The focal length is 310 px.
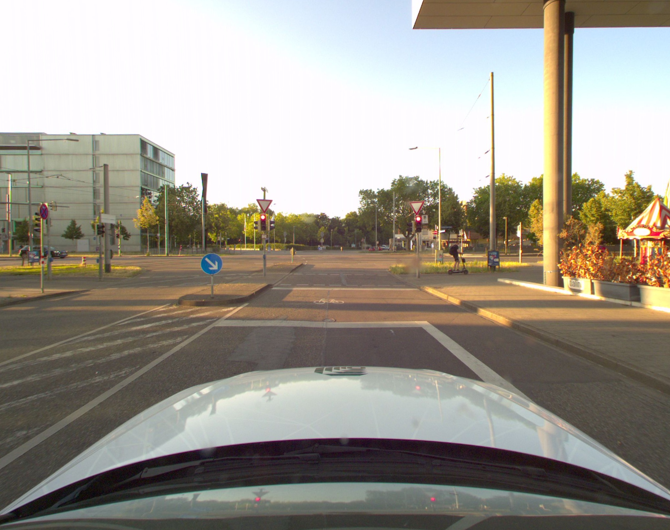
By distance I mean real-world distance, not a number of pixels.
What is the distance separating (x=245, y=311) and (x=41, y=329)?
3814mm

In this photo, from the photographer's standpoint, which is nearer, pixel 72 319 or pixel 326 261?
pixel 72 319

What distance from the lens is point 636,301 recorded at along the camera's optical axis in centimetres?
733

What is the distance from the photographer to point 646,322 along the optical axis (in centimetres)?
560

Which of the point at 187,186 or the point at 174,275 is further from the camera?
the point at 187,186

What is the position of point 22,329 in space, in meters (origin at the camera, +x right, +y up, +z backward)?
(-6.24, -1.25, -6.34)

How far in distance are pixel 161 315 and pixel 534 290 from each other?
10637 millimetres

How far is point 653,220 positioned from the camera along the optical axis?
892 centimetres

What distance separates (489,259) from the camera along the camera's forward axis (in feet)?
61.2

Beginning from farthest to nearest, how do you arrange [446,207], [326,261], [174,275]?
[446,207] → [326,261] → [174,275]

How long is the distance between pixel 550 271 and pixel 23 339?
46.7 feet

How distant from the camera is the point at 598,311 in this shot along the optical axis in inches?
262

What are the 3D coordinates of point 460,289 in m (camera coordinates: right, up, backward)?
(4.19, -0.78, -10.53)

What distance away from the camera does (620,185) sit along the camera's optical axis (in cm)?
2501

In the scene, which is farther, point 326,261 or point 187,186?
point 187,186

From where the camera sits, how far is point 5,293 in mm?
11092

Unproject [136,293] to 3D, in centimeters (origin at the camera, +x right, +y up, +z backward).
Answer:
(-710, -99, -1125)

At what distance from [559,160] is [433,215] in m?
59.4

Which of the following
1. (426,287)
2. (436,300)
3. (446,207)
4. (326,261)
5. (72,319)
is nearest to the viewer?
(72,319)

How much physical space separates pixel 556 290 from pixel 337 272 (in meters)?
10.9

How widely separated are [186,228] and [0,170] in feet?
140

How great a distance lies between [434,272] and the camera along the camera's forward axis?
1833 cm

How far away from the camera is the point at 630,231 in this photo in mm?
9154
